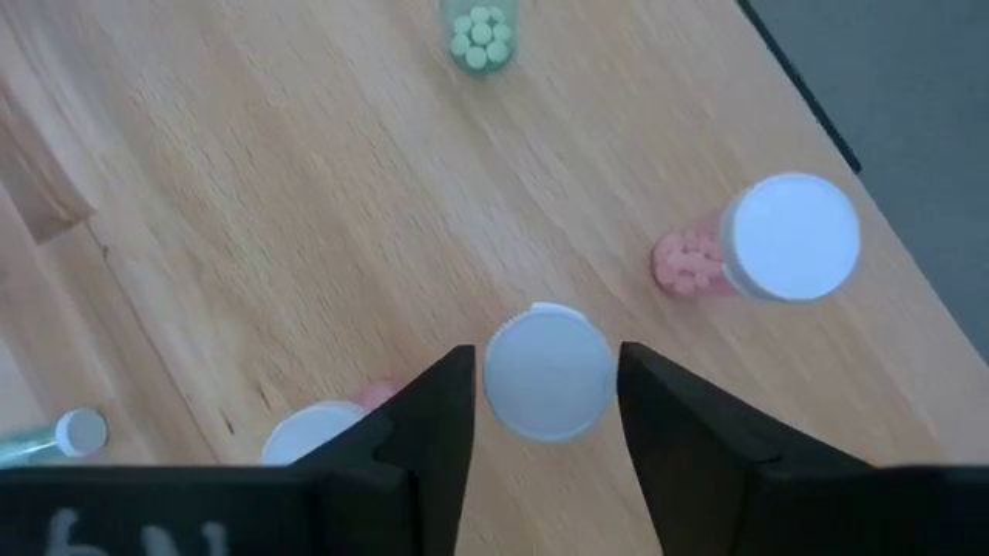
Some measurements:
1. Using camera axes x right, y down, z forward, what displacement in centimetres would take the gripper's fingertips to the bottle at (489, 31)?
(-1.4, -9.7, 4.9)
